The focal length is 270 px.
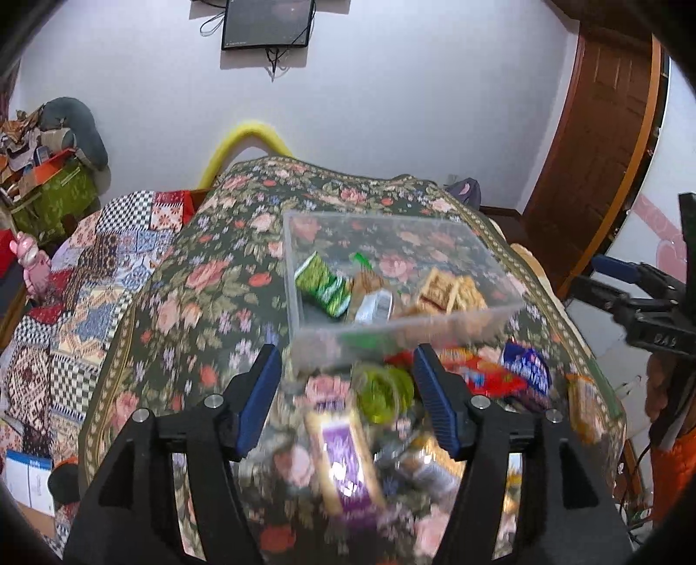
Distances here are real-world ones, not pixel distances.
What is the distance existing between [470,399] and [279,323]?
0.756 feet

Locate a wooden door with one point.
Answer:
[600,152]

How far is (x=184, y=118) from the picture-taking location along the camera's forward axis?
0.96 m

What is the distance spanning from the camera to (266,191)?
468mm

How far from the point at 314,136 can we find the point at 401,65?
62.1cm

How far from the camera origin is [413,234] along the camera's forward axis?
35.0 centimetres

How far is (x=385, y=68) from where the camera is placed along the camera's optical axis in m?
1.05

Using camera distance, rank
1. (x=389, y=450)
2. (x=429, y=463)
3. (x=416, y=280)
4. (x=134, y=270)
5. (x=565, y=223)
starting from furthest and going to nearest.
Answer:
(x=565, y=223)
(x=134, y=270)
(x=416, y=280)
(x=389, y=450)
(x=429, y=463)

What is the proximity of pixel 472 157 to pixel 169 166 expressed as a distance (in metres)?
1.89

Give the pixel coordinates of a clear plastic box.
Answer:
(300, 243)

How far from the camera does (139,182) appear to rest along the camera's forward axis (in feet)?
3.53

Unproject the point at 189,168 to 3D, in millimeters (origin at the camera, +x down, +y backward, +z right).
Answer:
(-596, -1147, -849)

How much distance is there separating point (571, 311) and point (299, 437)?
4.809ft

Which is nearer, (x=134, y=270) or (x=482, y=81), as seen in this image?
(x=134, y=270)

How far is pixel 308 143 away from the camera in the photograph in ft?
4.18

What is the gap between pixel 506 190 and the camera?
6.040ft

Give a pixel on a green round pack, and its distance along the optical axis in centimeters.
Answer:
(383, 391), 20.0 centimeters

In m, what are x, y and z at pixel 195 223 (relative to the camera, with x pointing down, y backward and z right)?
(-0.108, -0.432, -0.287)

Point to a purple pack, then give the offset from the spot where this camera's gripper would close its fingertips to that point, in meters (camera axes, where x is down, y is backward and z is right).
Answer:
[343, 456], offset (0.097, -0.039, -0.004)

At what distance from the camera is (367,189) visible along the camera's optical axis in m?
0.63

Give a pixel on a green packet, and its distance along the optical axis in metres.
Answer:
(324,285), 0.287 metres

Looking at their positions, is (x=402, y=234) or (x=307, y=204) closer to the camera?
(x=402, y=234)
